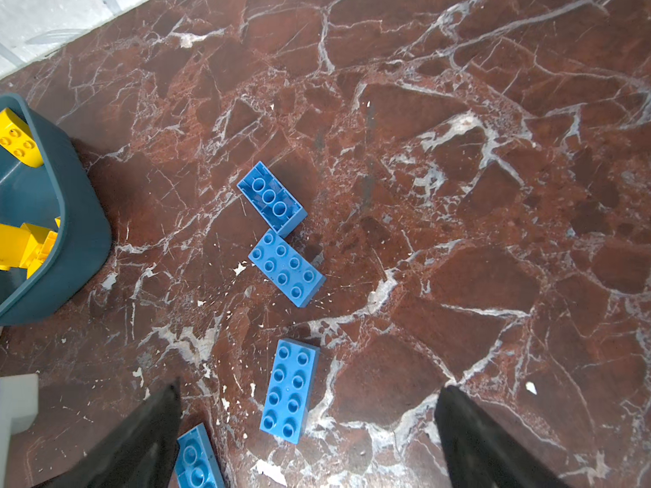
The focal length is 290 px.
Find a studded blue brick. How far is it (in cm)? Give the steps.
Pixel: (273, 256)
Opposite edges: (258, 243), (313, 294)
Size in pixels = sqrt((313 - 258)^2 + (294 - 243)^2) = 75 px
True size ≈ 6.5 cm
Depth = focal length * true size / size in pixels = 290 * 6.5 / 75 = 25.1 cm
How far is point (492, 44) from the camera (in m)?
0.264
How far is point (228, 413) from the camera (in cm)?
25.0
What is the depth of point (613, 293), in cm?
20.0
